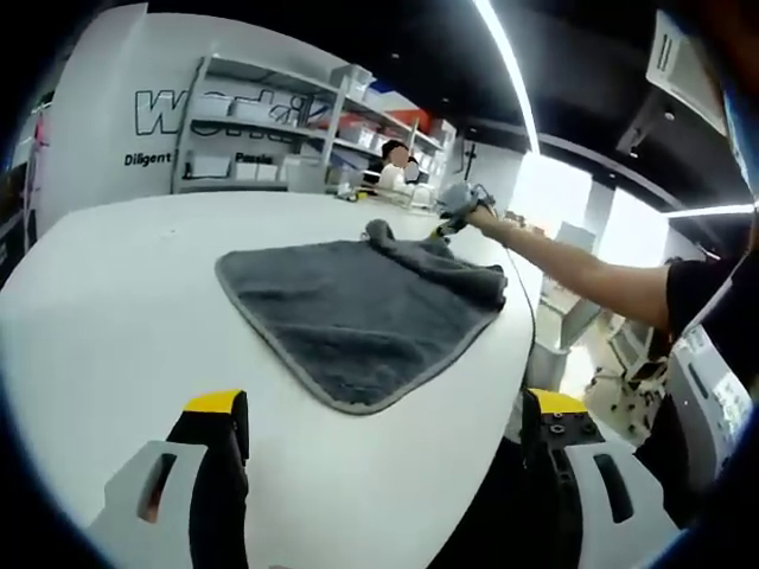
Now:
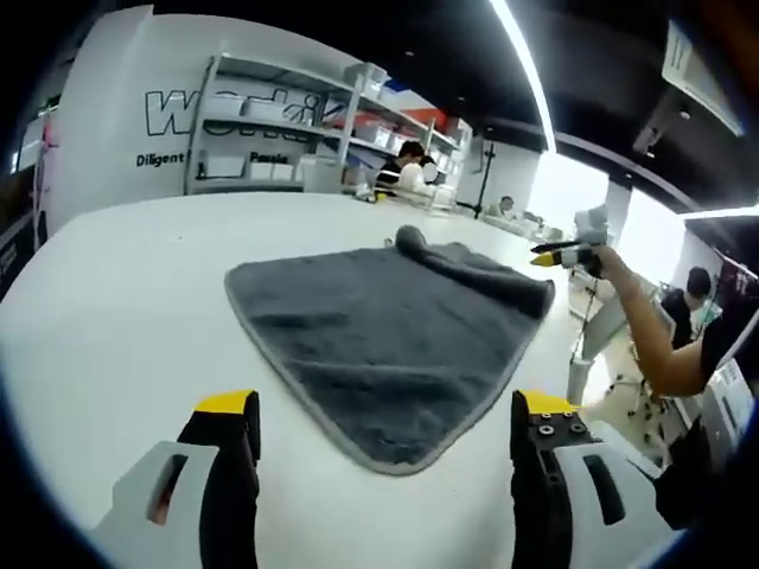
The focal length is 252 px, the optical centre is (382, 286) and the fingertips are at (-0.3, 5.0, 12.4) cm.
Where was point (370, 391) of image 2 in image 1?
[335, 347]
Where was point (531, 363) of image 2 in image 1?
[489, 339]
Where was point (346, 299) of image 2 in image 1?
[322, 280]
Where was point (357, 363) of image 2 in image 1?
[326, 325]
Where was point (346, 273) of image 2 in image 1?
[323, 260]
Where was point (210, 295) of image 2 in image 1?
[201, 280]
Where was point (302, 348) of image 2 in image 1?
[281, 314]
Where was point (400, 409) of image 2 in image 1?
[360, 362]
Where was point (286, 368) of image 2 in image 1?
[267, 329]
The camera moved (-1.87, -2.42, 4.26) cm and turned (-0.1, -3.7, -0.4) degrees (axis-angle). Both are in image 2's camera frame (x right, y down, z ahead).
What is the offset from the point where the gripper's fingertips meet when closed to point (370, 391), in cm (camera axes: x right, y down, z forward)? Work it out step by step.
Same point in image 1: (335, 347)
Lens distortion: too large to triangulate
Depth ≈ 17.3 cm
Right of the camera ≈ -0.9 cm
Down from the camera ≈ 7.7 cm
Offset = (right, down, depth) − fingertips = (-0.9, 7.7, 17.3) − (-0.3, 5.0, 12.4) = (-0.6, 2.7, 4.9) cm
Between the fingers? no
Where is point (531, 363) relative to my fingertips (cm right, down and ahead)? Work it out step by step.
Same point in image 1: (489, 339)
Lens distortion: too large to triangulate
Depth ≈ 25.4 cm
Right of the camera ≈ 17.9 cm
Down from the camera ≈ 9.3 cm
Offset = (right, down, depth) − fingertips = (17.9, 9.3, 25.4) − (-0.3, 5.0, 12.4) = (18.2, 4.3, 13.0) cm
Between the fingers? no
